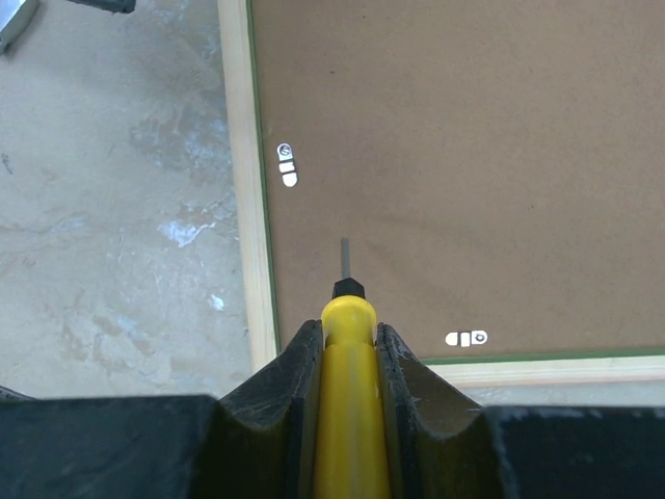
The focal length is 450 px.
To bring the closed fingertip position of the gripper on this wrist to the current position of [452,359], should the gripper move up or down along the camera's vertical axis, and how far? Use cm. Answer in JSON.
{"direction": "down", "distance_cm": 3.5}

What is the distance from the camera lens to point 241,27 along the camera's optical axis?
0.236m

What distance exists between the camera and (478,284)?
0.248 metres

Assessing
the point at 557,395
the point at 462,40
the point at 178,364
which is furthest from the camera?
the point at 178,364

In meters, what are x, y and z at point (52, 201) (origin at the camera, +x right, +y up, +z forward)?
(-0.168, 0.029, 0.279)

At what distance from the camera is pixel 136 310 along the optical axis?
0.284 meters

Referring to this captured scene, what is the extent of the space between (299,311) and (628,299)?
0.185m

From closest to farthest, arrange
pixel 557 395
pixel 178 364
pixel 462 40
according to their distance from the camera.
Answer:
pixel 462 40 < pixel 557 395 < pixel 178 364

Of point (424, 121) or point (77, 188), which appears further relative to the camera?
point (77, 188)

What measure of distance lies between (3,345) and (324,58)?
0.881 ft

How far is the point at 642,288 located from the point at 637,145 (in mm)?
78

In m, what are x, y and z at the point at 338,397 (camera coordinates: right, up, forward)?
(0.001, -0.027, 0.083)

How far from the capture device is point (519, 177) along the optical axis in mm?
237

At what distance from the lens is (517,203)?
23.9cm

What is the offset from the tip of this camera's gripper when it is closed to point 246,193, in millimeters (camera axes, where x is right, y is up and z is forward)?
(-53, 58, 98)

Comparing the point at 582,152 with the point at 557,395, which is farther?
the point at 557,395

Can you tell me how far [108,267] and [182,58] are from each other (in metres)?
0.131

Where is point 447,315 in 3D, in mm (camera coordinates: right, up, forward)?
(65, -37, 252)

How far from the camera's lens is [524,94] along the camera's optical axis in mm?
231

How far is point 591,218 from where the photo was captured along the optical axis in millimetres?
236

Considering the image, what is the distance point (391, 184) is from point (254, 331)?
0.367ft

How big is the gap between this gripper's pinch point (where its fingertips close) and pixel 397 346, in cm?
3.3

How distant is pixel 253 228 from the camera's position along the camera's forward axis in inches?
9.78

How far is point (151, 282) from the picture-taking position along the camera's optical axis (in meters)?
0.280

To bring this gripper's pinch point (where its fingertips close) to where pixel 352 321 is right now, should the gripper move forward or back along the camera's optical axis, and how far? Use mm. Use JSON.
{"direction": "back", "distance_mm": 19}

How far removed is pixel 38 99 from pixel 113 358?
160mm

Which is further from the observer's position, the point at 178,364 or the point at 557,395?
the point at 178,364
